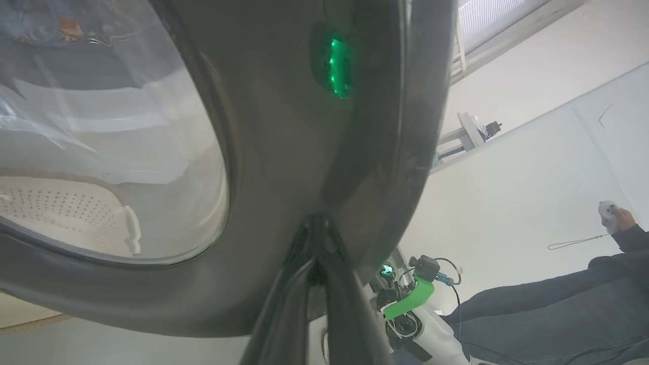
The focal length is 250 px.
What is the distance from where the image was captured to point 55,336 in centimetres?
40.1

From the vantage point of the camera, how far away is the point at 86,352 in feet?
1.36

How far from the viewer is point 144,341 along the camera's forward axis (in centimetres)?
48.1

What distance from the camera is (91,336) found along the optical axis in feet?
1.42

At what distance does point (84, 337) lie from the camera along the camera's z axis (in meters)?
0.43
